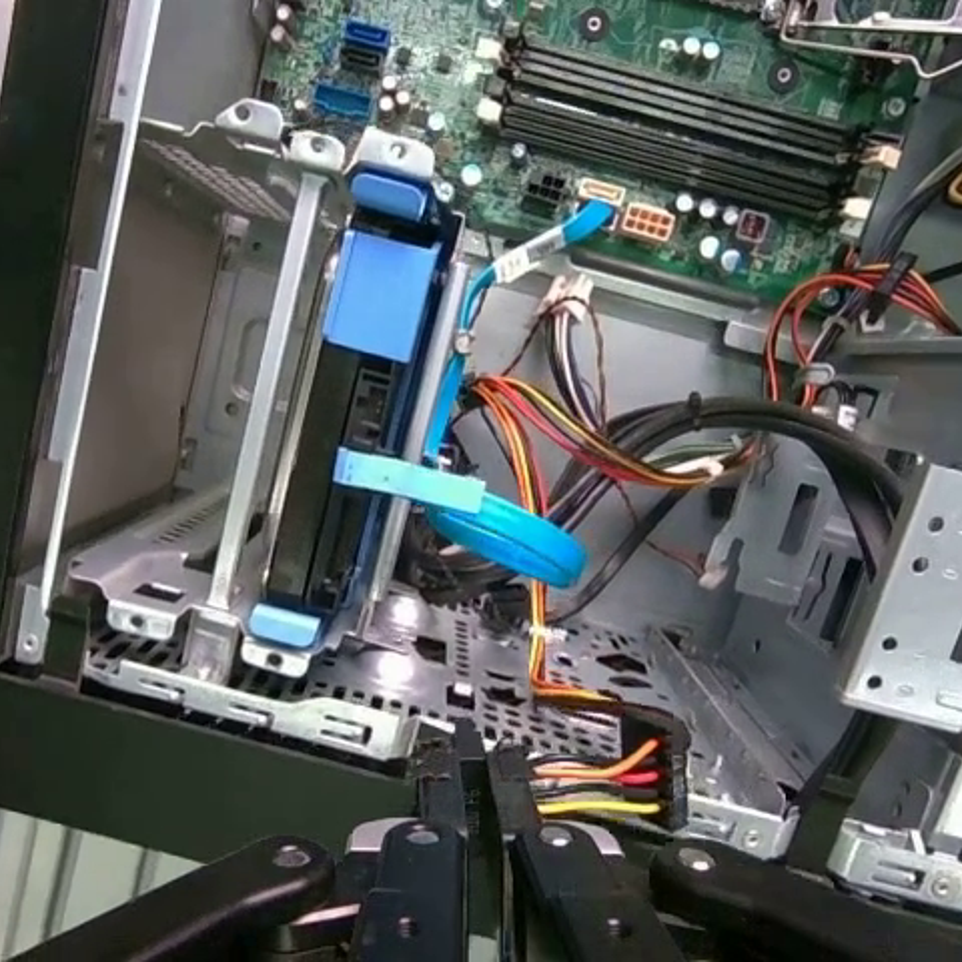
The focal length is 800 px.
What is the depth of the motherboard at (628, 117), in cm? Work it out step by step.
Real span ≈ 24.0 cm
Edges: (271, 34), (882, 176)
Apparent span = √((882 - 271)² + (176 - 34)²) = 627 px
Depth = focal length × real span / apparent span = 800 × 24.0 / 627 = 30.6 cm
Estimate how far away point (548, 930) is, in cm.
9.1
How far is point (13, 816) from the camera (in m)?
0.390
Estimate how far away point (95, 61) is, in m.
0.164
